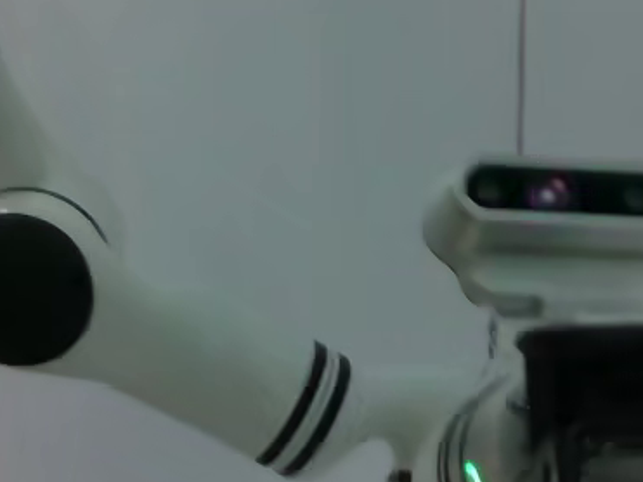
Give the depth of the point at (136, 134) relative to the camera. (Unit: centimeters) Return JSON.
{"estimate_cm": 70}
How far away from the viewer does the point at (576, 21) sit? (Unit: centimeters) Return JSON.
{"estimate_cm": 68}
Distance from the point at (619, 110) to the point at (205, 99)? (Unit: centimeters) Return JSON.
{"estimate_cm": 27}
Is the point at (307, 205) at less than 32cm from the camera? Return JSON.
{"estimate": false}
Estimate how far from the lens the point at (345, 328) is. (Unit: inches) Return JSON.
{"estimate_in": 28}
